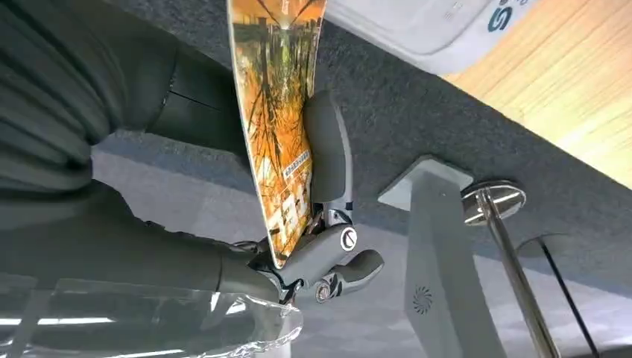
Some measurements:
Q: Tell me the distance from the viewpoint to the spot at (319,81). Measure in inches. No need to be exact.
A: 40 inches
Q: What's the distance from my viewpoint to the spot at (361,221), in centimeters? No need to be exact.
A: 169 centimeters
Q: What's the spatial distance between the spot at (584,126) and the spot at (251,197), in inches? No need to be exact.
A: 53 inches
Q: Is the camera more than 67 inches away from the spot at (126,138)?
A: no
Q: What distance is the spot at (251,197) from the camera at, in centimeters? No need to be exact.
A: 147 centimeters
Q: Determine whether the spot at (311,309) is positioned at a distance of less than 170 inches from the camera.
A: yes
